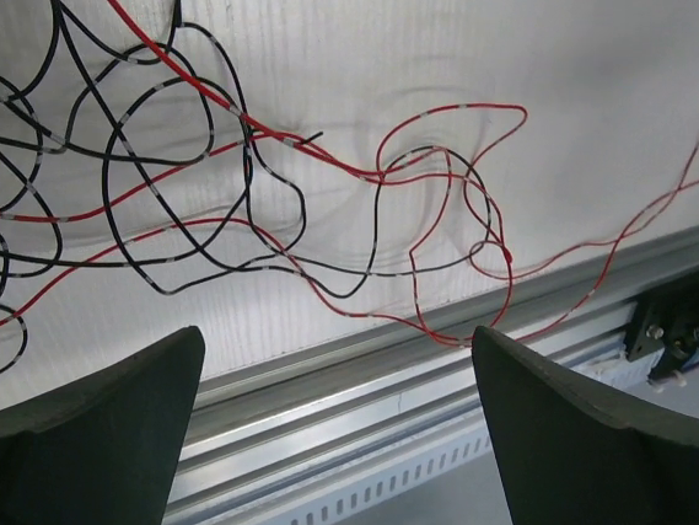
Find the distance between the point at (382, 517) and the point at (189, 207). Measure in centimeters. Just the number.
30.6
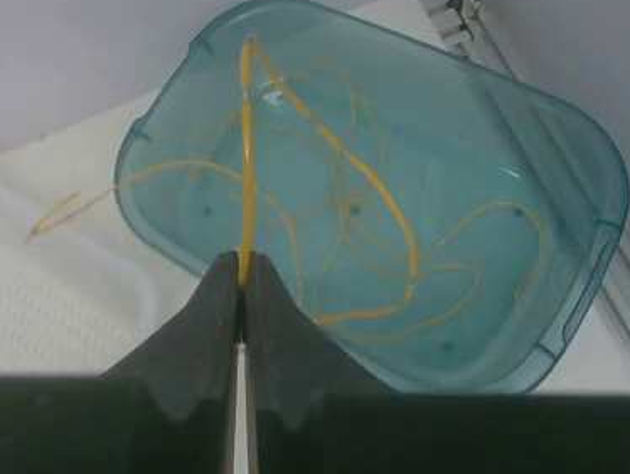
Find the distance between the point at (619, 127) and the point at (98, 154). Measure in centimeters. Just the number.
46.9
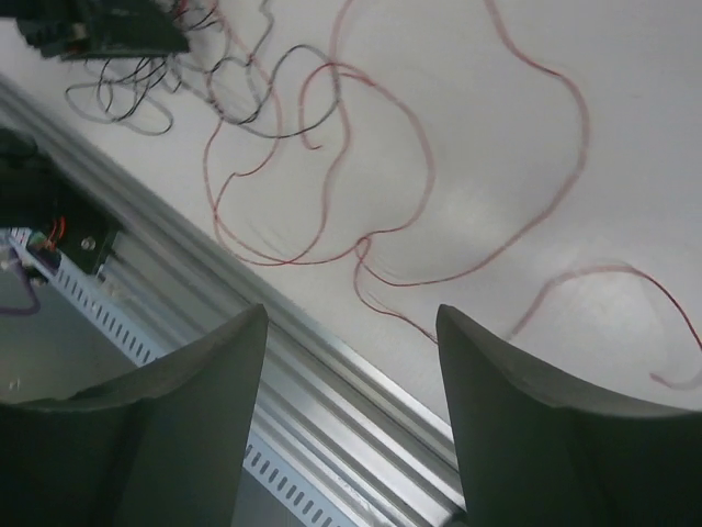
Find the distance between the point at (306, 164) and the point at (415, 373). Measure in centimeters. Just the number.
19.5
